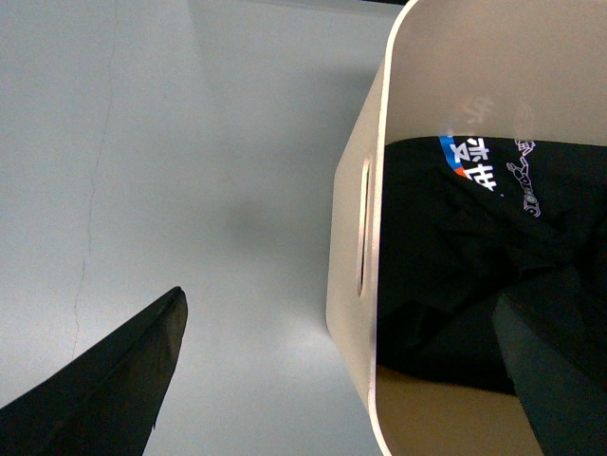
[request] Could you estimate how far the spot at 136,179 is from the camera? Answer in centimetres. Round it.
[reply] 38 centimetres
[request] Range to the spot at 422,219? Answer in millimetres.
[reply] 348 millimetres
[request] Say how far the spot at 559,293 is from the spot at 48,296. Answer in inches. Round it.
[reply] 18 inches
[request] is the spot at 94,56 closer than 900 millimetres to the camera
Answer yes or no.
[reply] yes
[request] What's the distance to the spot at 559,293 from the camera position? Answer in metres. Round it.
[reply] 0.32 metres
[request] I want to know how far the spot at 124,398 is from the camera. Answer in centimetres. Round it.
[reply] 7 centimetres
